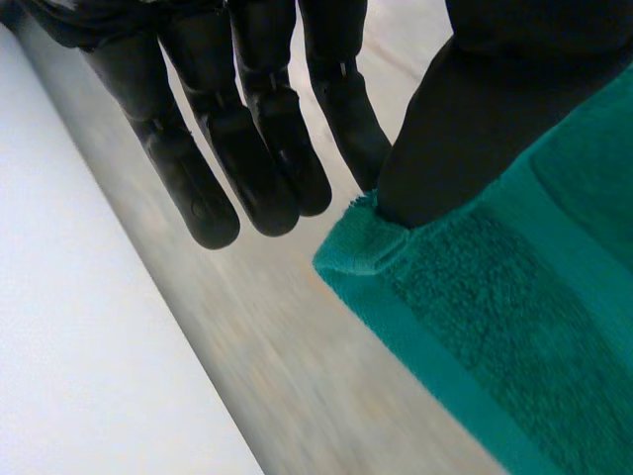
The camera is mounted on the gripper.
Give an estimate of the distance between the spot at (87, 216) and the spot at (332, 216).
(A) 447 millimeters
(B) 250 millimeters
Answer: A
Is it more than 1000 millimeters from the camera to the spot at (113, 301)?
(A) No
(B) Yes
Answer: A
If I'm looking through this camera, how far away is the spot at (288, 243)?
(A) 1144 millimeters
(B) 614 millimeters
(C) 2132 millimeters
(D) 329 millimeters
Answer: B
Estimate the distance between the camera and the spot at (313, 278).
(A) 584 millimeters
(B) 832 millimeters
Answer: A
Compute the depth of the spot at (381, 438) in camera coordinates.
(A) 492 millimeters
(B) 932 millimeters
Answer: A
So how far is the spot at (78, 312) from the spot at (113, 301)?
(A) 18 millimeters
(B) 64 millimeters
(C) 9 millimeters
(D) 34 millimeters
Answer: B
Tell me the distance between the spot at (288, 243) and the spot at (313, 278).
(A) 123 millimeters
(B) 71 millimeters
Answer: B
depth of the spot at (78, 312)
(A) 750 millimeters
(B) 517 millimeters
Answer: B
